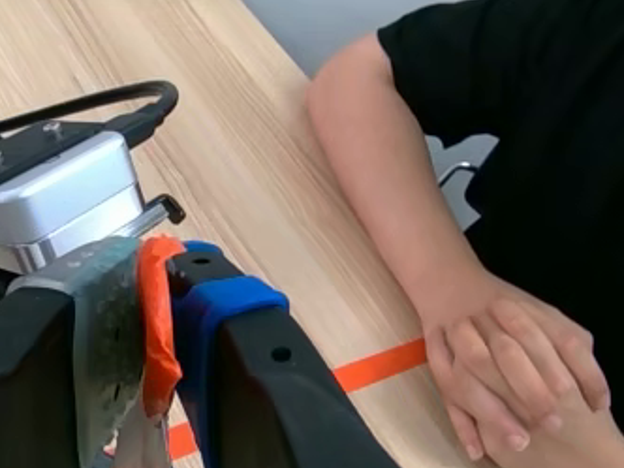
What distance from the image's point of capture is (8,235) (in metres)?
0.191

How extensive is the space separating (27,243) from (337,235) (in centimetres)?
44.9

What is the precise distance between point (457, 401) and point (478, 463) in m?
0.055

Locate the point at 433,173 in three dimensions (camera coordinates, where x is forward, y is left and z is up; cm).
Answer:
(64.2, -10.1, 5.1)

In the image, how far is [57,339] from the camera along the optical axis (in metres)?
0.095

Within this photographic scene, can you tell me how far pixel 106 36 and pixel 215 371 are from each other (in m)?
0.655

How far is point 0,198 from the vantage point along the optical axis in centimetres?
18.7

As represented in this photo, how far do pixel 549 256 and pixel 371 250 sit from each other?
0.160 metres

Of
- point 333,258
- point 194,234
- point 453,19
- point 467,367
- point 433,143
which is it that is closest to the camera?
point 467,367

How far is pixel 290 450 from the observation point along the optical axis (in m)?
0.074

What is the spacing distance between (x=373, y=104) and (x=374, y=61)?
0.155 feet

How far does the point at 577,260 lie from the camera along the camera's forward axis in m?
0.648

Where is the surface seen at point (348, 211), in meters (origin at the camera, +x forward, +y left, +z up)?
(0.658, -0.031, 0.019)

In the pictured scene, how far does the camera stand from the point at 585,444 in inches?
19.23

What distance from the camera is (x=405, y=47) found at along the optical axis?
0.676 metres

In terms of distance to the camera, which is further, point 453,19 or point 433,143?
point 433,143

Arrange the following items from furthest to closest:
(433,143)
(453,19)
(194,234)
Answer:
(433,143) > (453,19) > (194,234)

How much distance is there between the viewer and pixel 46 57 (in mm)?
640

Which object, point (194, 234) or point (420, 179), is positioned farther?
point (420, 179)

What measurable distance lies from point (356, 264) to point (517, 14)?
0.812ft

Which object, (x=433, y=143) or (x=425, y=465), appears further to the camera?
(x=433, y=143)

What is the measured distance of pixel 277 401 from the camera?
0.268 ft

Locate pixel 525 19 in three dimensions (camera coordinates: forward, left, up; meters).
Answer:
(0.631, -0.174, 0.176)
